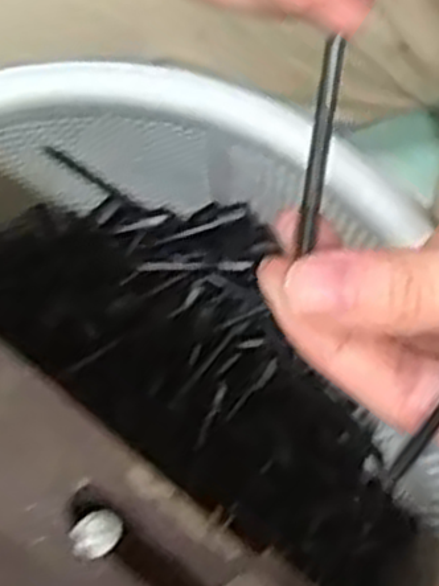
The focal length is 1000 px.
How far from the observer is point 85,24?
0.438 m

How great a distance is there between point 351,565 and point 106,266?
180 mm

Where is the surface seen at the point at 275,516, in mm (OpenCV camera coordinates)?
(27, 102, 474)

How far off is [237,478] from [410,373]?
0.842 ft

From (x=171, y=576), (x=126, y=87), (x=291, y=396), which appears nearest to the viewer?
(x=171, y=576)

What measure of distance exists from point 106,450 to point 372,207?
243 mm

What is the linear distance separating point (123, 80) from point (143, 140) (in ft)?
0.115

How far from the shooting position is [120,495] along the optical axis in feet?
0.658

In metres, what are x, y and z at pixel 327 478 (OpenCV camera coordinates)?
(0.051, 0.087, 0.482)

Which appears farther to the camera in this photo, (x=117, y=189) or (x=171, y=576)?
(x=117, y=189)

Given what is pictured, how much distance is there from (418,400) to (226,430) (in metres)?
0.257

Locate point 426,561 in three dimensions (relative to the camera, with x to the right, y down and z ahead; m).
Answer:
(0.095, 0.122, 0.467)

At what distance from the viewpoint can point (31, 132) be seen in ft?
1.511

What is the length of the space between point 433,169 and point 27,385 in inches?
12.46

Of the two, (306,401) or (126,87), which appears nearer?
(126,87)

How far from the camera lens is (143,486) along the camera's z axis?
0.661 feet

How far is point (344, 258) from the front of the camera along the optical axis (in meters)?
0.217

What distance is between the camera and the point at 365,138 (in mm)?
487

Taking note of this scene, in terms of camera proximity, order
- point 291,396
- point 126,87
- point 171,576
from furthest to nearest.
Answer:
point 291,396 → point 126,87 → point 171,576

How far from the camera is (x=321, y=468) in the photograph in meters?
0.483

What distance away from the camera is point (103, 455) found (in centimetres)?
20.3

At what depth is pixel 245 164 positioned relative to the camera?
46.0cm
